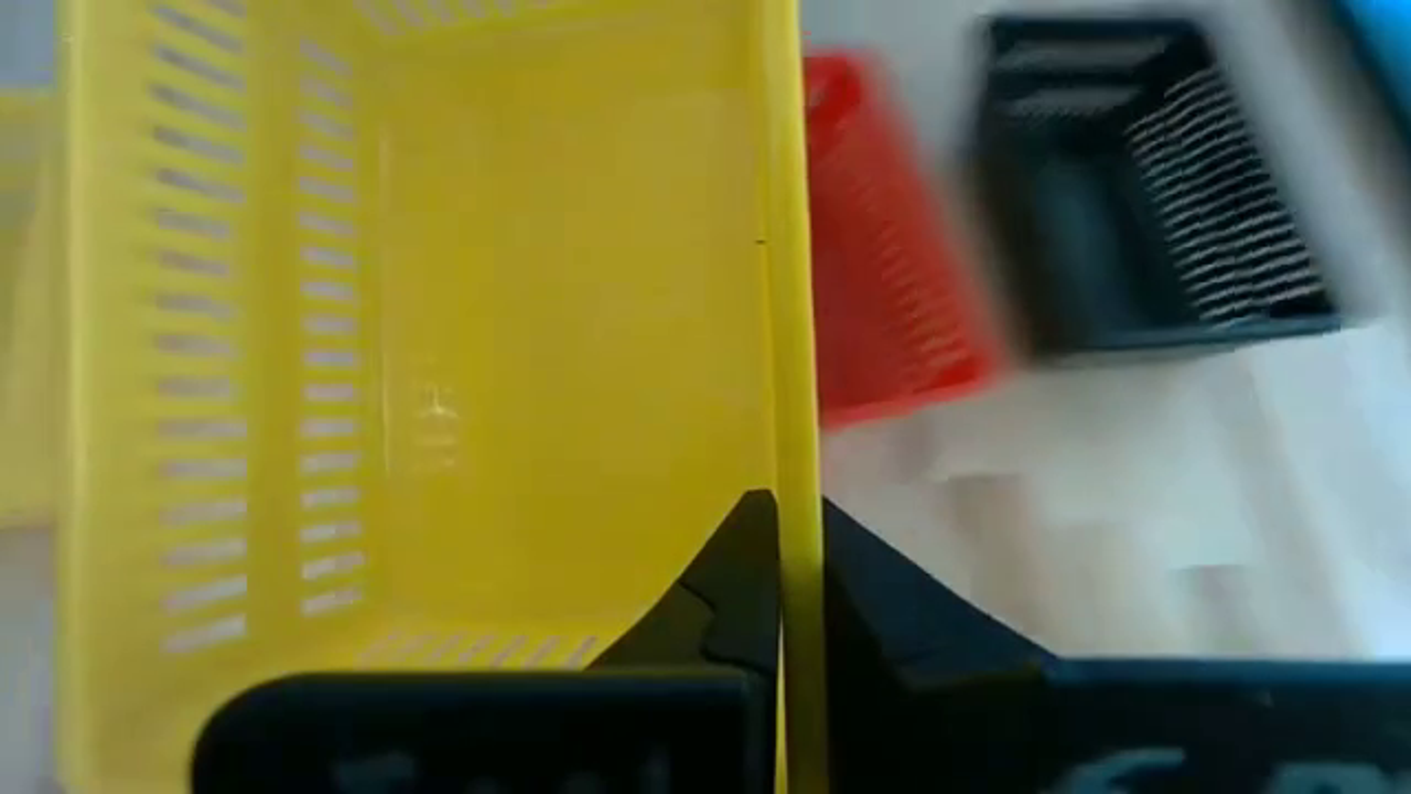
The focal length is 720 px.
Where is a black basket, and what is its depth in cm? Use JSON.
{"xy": [1158, 252], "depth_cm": 34.3}
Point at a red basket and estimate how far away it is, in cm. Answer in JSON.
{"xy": [878, 360], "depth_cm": 31.0}
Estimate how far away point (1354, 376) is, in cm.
33.5
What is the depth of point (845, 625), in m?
0.073
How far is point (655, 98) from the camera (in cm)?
18.3
